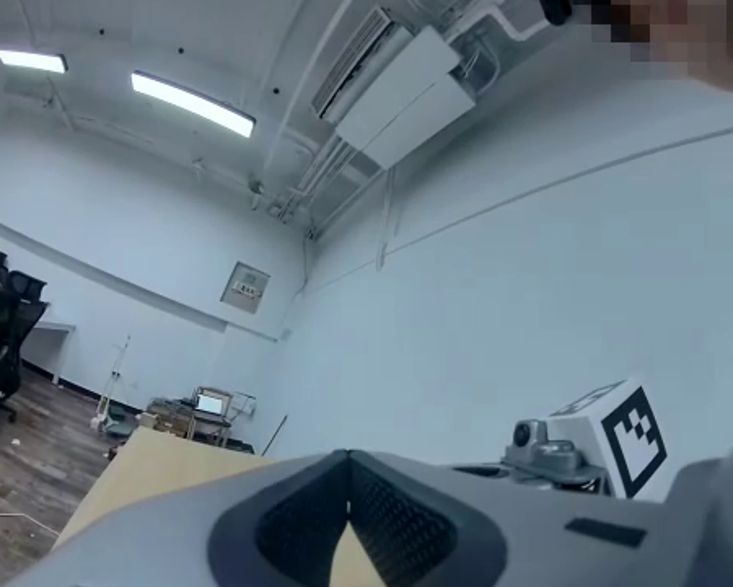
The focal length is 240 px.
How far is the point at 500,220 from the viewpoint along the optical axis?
1092mm

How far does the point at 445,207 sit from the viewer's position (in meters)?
1.488

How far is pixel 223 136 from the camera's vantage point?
7.724 feet

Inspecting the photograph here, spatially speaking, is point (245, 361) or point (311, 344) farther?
point (245, 361)

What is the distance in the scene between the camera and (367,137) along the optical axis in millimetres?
1717

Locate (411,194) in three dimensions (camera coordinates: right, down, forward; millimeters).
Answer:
(355, -778, 1908)

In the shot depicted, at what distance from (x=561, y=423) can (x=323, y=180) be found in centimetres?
285.2

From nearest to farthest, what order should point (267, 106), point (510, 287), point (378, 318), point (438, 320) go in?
point (510, 287) → point (438, 320) → point (378, 318) → point (267, 106)

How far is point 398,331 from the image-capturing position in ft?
4.417

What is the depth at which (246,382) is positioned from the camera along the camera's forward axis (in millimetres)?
2751

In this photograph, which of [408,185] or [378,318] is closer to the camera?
[378,318]

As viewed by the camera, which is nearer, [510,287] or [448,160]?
[510,287]

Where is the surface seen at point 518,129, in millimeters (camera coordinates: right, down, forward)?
(898, -979, 1239)

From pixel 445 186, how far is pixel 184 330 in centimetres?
305.3

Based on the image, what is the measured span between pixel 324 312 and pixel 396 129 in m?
1.589

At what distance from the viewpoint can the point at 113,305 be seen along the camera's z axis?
2049mm

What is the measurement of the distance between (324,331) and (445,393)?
1.321 metres

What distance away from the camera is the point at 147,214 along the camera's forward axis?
2360 mm

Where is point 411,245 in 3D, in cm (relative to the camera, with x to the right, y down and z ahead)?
(29.0, -31.3, 159.9)

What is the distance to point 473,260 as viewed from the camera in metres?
1.138

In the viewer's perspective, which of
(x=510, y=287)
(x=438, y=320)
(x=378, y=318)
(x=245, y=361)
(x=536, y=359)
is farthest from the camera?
(x=245, y=361)

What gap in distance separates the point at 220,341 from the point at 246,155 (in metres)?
2.276

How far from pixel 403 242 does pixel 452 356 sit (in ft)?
3.051
